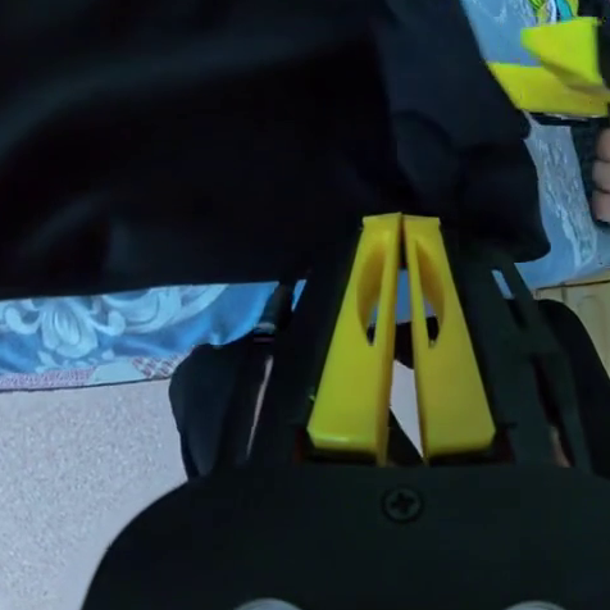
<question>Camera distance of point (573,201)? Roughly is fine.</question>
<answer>0.76m</answer>
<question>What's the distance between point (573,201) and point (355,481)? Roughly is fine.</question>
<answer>1.03m</answer>
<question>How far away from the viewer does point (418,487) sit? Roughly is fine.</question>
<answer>0.05m</answer>
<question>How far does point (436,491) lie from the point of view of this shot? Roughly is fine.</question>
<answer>0.05m</answer>
